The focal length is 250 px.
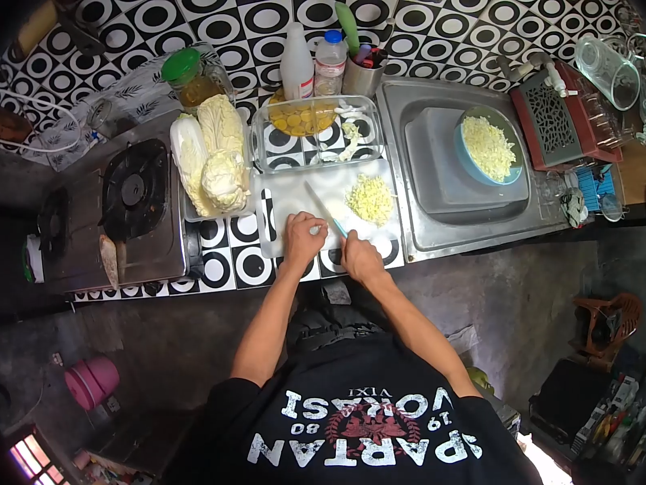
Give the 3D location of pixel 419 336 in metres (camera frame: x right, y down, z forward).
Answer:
(0.155, 0.153, 0.361)

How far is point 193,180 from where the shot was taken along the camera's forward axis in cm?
41.0

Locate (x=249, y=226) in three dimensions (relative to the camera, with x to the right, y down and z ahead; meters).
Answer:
(-0.170, -0.038, 0.562)

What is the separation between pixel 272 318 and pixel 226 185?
23.5 cm

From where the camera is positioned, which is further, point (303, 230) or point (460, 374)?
point (303, 230)

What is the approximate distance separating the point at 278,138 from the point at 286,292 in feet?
1.191

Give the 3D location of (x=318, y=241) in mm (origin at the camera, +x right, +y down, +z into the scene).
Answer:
(-10, -1, 505)

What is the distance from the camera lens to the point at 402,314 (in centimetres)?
39.4

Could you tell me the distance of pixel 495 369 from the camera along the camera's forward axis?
136.5 centimetres

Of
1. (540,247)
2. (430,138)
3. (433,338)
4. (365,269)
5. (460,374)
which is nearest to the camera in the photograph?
(460,374)

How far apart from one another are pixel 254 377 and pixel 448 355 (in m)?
0.309

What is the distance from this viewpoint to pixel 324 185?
564 millimetres

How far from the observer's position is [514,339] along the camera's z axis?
135.7cm

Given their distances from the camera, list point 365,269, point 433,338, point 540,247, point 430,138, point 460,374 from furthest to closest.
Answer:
point 540,247
point 430,138
point 365,269
point 433,338
point 460,374

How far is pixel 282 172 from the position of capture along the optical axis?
560 millimetres

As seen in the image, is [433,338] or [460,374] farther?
[433,338]

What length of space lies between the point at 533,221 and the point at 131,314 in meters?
2.315

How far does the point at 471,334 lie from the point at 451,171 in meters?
1.310

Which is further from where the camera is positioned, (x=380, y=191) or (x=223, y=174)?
(x=380, y=191)

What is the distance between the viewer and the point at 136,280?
0.447 metres

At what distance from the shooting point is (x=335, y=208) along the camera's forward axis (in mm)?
564

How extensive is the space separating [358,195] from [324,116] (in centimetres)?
21.9

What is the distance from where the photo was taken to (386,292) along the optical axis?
0.427m
